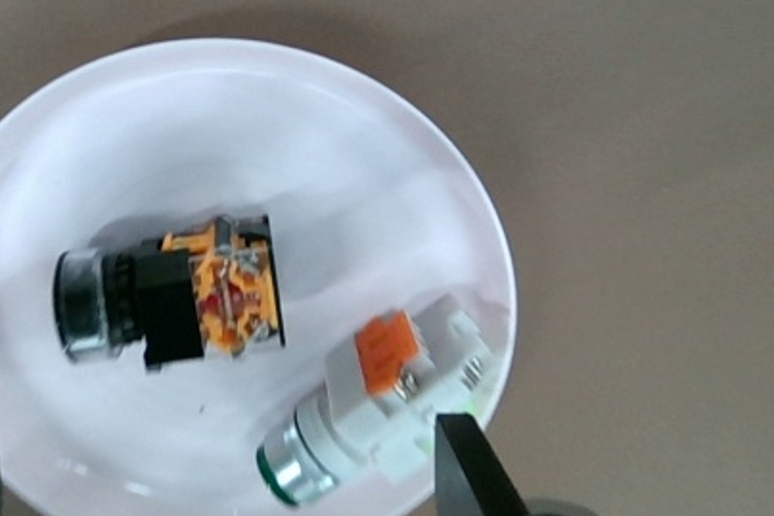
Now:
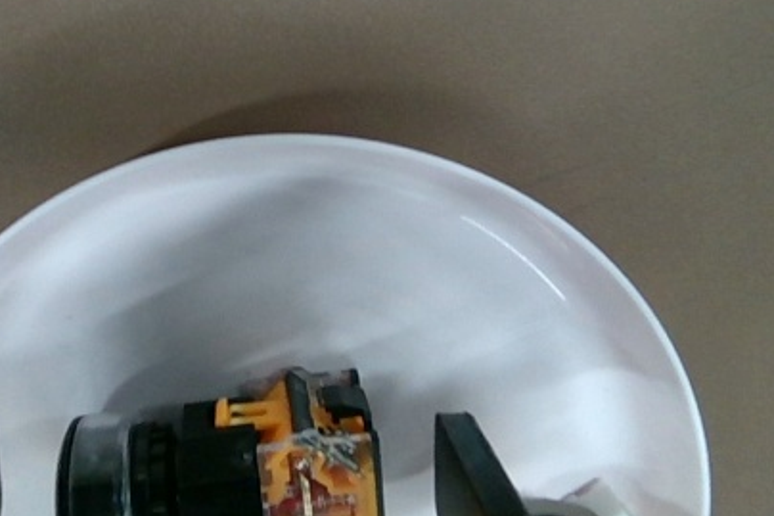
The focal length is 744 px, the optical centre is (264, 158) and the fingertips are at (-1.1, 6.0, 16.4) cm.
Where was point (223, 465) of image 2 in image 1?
[166, 272]
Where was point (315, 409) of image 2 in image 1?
[233, 238]
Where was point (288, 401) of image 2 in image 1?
[215, 234]
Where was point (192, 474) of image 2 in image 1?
[145, 280]
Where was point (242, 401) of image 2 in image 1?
[183, 236]
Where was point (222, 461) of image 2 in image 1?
[166, 270]
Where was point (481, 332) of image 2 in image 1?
[359, 184]
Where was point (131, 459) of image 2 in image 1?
[103, 277]
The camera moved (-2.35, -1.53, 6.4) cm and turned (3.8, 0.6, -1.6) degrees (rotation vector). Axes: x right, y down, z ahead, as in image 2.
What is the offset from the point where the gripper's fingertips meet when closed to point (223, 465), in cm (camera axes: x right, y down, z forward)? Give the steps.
Same point in image 1: (166, 272)
Lens distortion: small
Without the rotation = (166, 272) rotated by (-3.8, -0.6, 1.6) degrees = (153, 320)
Shift in y = 320 - 465 = -145 px
Pixels from centre = 320 - 158 = 162 px
Depth = (focal length · move down - pixels from centre · move ahead) / shift = (744 · (-1.53) - 162 · 6.4) / (-145) = (-1138.32 - 1036.8) / (-145) = -2175.12 / (-145) = 15.0 cm
Right of the camera = (x - centre x) · depth / focal length = (223 - 264) · 15.0 / 744 = -0.8 cm
Down from the camera = (y - centre y) · depth / focal length = (465 - 158) · 15.0 / 744 = 6.2 cm
Offset = (right, down, depth) - fingertips = (-0.8, 6.2, 15.0) - (-1.1, 6.0, 16.4) = (0.3, 0.2, -1.4) cm
Between the fingers? yes
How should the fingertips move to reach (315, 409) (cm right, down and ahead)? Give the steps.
Same point in image 1: (233, 238)
Lens distortion: small
Without the rotation = (233, 238) rotated by (-3.8, -0.6, 1.6) degrees = (222, 287)
Shift in y = 287 - 409 = -122 px
Pixels from centre = 287 - 158 = 129 px
Depth = (focal length · move down - pixels from centre · move ahead) / shift = (744 · (-1.53) - 129 · 6.4) / (-122) = (-1138.32 - 825.6) / (-122) = -1963.92 / (-122) = 16.1 cm
Right of the camera = (x - centre x) · depth / focal length = (315 - 264) · 16.1 / 744 = 1.1 cm
Down from the camera = (y - centre y) · depth / focal length = (409 - 158) · 16.1 / 744 = 5.4 cm
Offset = (right, down, depth) - fingertips = (1.1, 5.4, 16.1) - (-1.1, 6.0, 16.4) = (2.2, -0.6, -0.3) cm
Between the fingers? maybe
